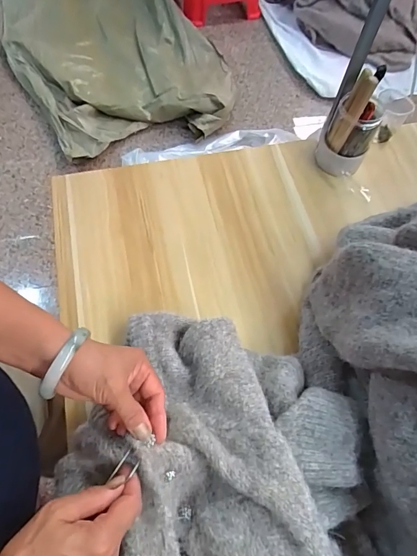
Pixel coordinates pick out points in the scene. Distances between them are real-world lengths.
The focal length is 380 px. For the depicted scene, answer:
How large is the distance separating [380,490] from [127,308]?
38.7cm

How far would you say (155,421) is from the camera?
0.369 meters

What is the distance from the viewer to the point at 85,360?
338mm

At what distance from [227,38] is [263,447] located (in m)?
2.151

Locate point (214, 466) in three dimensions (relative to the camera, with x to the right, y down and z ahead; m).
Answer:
(0.006, 0.186, 0.374)

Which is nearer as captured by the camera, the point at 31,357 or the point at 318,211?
the point at 31,357

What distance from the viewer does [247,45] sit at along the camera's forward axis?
192.3cm

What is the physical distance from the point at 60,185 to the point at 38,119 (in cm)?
116.1

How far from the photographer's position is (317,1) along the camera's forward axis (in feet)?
6.660

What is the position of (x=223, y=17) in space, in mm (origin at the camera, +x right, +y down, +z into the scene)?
(87, -1516, 2198)

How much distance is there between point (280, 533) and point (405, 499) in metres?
0.121

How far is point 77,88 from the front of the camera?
1588 millimetres

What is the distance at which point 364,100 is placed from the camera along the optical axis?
0.582 m

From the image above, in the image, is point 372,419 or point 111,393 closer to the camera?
point 111,393

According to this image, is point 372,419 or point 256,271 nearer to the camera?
point 372,419

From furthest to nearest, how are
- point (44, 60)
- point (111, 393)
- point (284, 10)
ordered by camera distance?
point (284, 10) → point (44, 60) → point (111, 393)

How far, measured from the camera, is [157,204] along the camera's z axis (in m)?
0.620

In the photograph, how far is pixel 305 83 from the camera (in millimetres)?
1974

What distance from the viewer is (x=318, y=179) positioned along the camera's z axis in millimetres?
713

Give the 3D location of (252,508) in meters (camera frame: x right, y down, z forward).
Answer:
(0.043, 0.223, 0.366)

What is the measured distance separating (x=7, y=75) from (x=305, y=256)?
1.706 metres

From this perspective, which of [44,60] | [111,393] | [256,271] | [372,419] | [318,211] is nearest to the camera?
[111,393]

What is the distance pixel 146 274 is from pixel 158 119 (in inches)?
48.02
